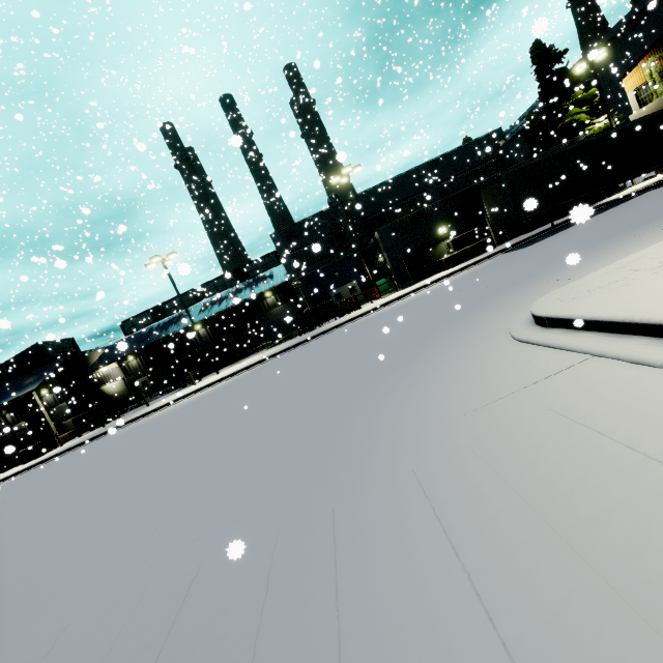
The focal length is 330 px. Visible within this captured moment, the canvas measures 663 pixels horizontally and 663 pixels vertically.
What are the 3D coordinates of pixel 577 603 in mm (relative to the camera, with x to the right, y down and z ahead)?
(1158, 1280, 1561)

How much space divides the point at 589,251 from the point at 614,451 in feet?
31.1

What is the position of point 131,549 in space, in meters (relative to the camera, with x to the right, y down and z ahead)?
(-2.52, 2.74, 4.17)

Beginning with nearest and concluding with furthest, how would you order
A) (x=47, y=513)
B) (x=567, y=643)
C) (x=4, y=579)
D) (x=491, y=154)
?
(x=567, y=643) < (x=4, y=579) < (x=47, y=513) < (x=491, y=154)

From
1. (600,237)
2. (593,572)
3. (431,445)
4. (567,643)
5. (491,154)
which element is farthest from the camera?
(491,154)

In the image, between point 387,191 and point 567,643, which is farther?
point 387,191

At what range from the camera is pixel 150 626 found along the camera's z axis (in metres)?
2.69

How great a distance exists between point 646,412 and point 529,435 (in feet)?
2.67

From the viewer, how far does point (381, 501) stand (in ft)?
9.48

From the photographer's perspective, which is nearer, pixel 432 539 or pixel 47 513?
pixel 432 539

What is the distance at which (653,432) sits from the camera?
2.32 meters

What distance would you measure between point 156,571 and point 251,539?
1138 millimetres

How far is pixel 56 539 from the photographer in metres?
5.86

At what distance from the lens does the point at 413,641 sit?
172 cm

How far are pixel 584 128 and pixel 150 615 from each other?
3726 centimetres

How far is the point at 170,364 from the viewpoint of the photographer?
107ft

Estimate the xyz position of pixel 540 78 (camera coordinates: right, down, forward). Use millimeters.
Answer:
(17867, -21680, 28375)

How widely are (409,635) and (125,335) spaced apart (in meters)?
50.3

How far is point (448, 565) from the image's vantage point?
80.4 inches

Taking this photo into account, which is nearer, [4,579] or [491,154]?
[4,579]

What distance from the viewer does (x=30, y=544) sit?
6246 mm

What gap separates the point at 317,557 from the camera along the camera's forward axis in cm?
261

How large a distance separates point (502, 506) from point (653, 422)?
1281 millimetres
